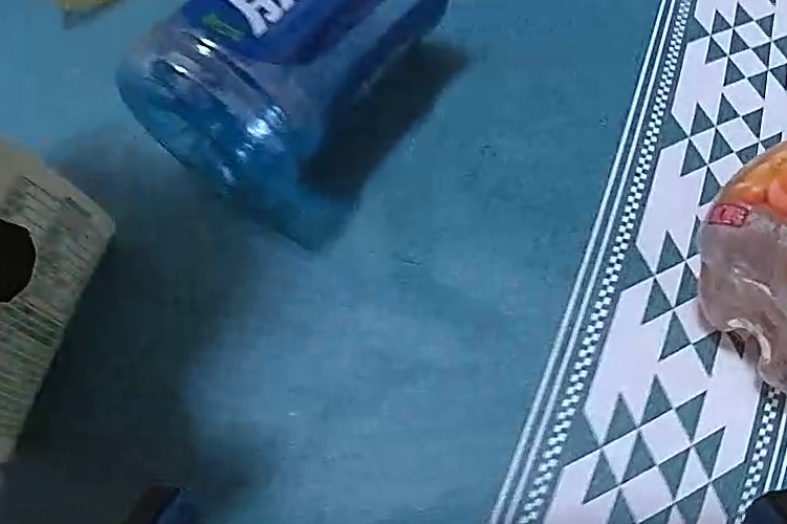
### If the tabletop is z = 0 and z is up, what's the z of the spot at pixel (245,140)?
Roughly 4.4 cm

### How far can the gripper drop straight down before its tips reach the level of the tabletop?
Roughly 3.1 cm

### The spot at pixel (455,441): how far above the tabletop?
Roughly 0.0 cm

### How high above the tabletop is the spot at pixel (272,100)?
Roughly 4.8 cm

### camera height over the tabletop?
Roughly 16.5 cm

